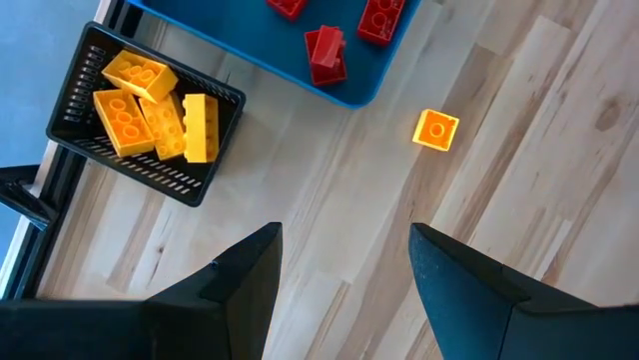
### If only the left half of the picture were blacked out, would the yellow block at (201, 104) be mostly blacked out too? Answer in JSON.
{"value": "yes"}

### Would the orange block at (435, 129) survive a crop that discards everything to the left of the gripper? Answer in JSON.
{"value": "yes"}

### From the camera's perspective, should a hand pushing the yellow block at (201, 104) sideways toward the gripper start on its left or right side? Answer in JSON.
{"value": "left"}

